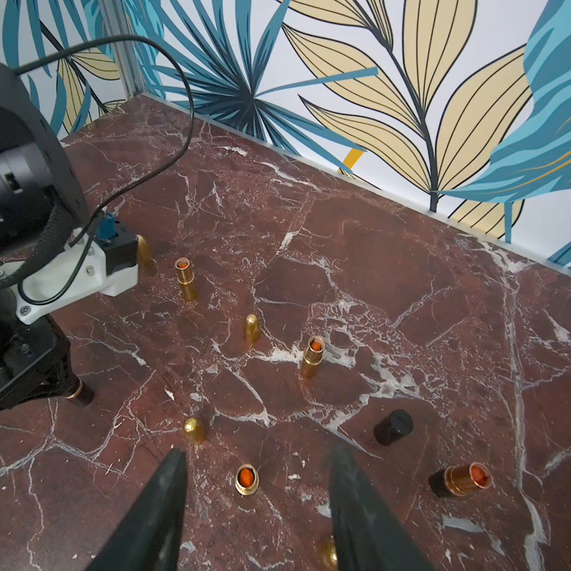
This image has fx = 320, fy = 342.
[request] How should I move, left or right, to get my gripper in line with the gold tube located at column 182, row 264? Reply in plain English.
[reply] The gold tube located at column 182, row 264 is positioned to the gripper's left.
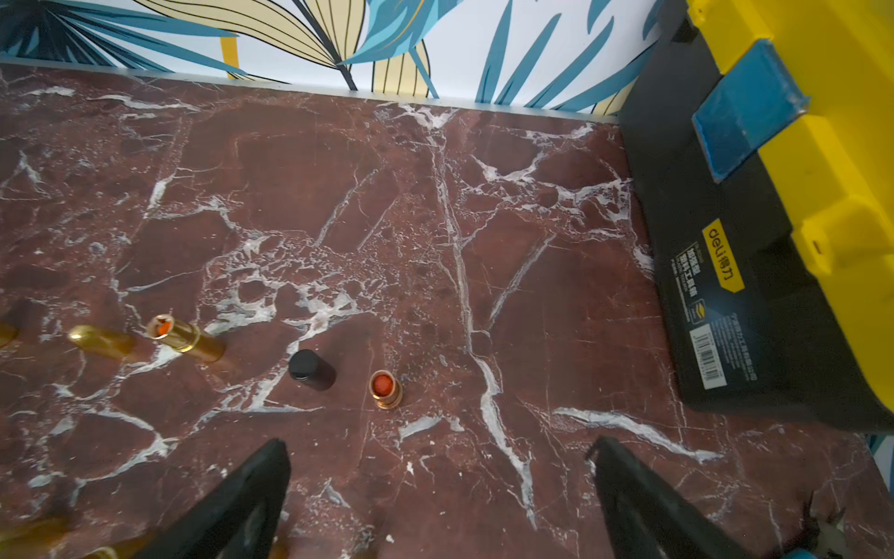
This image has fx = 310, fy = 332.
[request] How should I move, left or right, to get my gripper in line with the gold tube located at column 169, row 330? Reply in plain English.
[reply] The gold tube located at column 169, row 330 is positioned to the gripper's left.
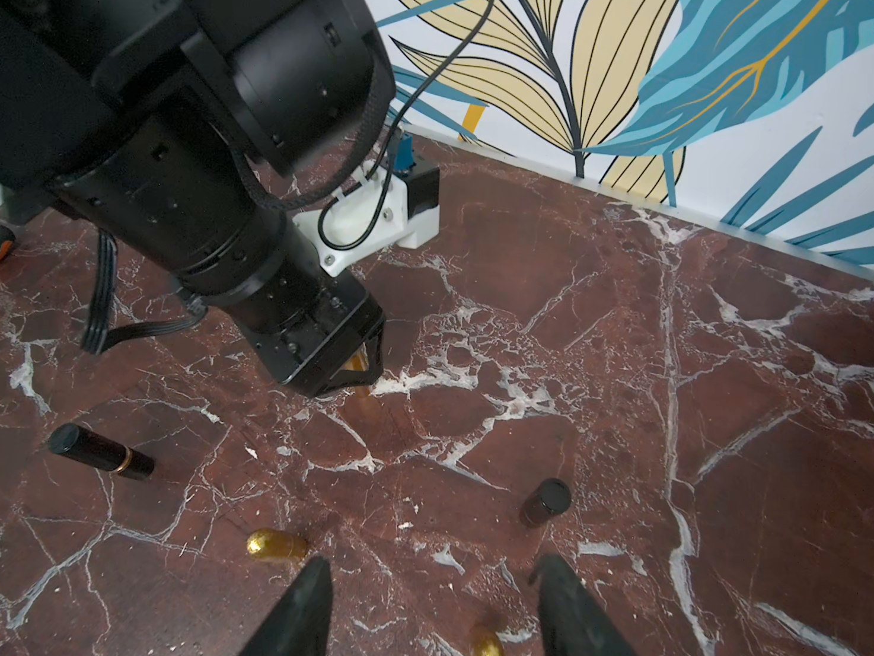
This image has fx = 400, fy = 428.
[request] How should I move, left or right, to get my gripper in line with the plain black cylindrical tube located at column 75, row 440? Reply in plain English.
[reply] The plain black cylindrical tube located at column 75, row 440 is positioned to the gripper's left.
